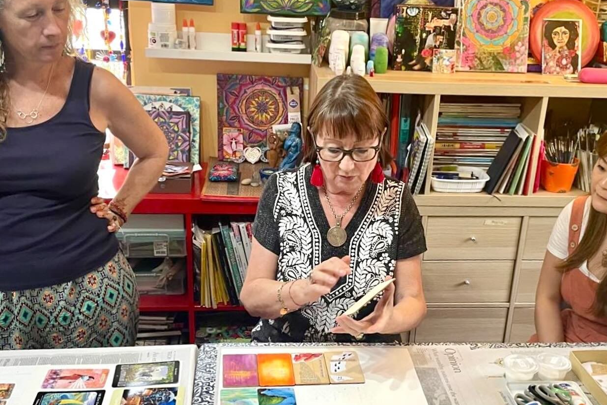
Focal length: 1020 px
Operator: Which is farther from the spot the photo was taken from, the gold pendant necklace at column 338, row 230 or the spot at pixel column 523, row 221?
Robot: the spot at pixel column 523, row 221
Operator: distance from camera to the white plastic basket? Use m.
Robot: 3.29 m
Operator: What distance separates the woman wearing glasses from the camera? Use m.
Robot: 2.44 m
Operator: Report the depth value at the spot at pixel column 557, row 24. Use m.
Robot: 3.35 m
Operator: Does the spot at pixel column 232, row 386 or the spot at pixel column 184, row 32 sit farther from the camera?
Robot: the spot at pixel column 184, row 32
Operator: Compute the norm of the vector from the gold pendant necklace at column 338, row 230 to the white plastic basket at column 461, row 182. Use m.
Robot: 0.96 m
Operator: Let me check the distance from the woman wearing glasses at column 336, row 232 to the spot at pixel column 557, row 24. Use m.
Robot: 1.36 m
